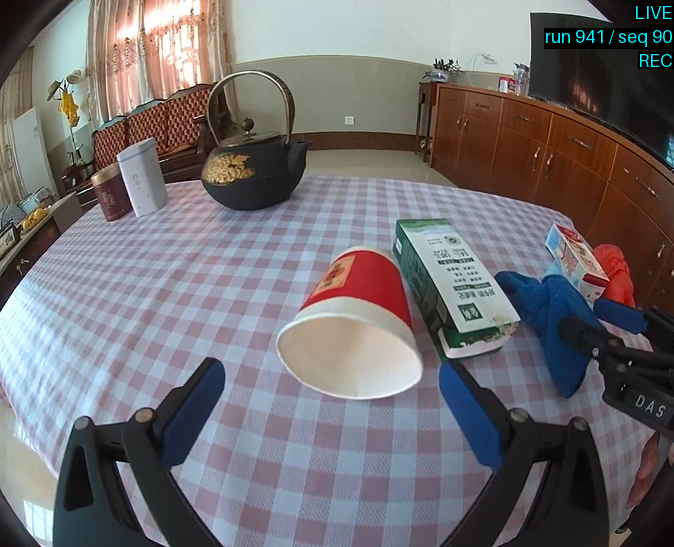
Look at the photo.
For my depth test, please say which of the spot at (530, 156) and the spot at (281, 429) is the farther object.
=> I'd go with the spot at (530, 156).
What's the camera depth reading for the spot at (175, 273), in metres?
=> 0.236 m from the camera.
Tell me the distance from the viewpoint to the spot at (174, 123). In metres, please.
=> That's 1.652 m.
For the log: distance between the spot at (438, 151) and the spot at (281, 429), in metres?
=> roughly 2.189 m
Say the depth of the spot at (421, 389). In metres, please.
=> Depth: 0.146 m.
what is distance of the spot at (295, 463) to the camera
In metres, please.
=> Roughly 0.115 m.
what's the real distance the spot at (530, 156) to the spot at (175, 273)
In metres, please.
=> It's about 1.451 m.
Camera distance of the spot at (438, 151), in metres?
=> Looks like 1.740 m.
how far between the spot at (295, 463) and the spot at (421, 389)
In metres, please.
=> They're about 0.088 m apart.
